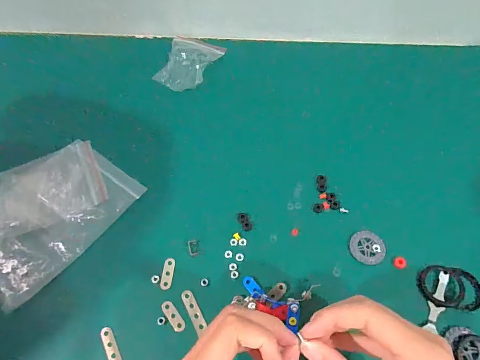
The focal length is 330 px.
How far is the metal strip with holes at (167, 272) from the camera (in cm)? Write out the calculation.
Endpoints: (171, 258), (164, 290)
Real span ≈ 3.1 cm
Span in the image = √((171 - 164)² + (290 - 258)²) = 33 px
Distance from the camera = focal length · real span / span in the image = 330 · 3.1 / 33 = 31.0 cm
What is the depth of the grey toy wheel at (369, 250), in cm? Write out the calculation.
Endpoints: (348, 247), (385, 247)
Real span ≈ 3.7 cm
Span in the image = 385 - 348 = 37 px
Distance from the camera = focal length · real span / span in the image = 330 · 3.7 / 37 = 33.0 cm
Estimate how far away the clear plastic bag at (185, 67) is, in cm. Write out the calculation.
Endpoints: (200, 40), (173, 91)
Real span ≈ 7.9 cm
Span in the image = √((200 - 173)² + (91 - 40)²) = 58 px
Distance from the camera = focal length · real span / span in the image = 330 · 7.9 / 58 = 44.9 cm
